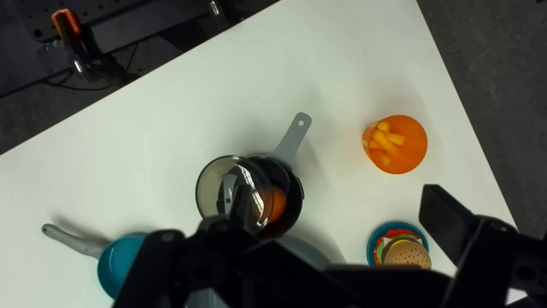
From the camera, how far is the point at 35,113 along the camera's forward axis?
133.6 cm

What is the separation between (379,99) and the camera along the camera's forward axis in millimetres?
480

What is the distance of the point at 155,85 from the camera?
475 mm

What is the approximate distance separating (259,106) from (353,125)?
0.148 metres

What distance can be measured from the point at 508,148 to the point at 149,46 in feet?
4.872

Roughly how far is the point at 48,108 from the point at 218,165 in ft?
4.226

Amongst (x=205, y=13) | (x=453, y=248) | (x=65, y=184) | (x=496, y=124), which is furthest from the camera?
(x=496, y=124)

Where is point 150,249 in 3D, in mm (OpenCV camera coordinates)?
(-40, 31, 102)

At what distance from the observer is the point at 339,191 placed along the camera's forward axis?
498 mm

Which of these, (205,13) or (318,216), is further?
(318,216)

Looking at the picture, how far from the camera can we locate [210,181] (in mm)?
425

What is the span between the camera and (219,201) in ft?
1.352

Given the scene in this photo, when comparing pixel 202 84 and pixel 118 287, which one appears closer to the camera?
pixel 202 84

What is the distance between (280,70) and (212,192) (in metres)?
0.207

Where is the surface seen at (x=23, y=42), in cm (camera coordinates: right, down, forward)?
(-37.3, -16.9, 46.6)

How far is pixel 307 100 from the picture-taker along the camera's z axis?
18.90 inches

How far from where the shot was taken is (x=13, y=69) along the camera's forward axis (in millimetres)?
473

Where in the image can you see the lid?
[231, 184]
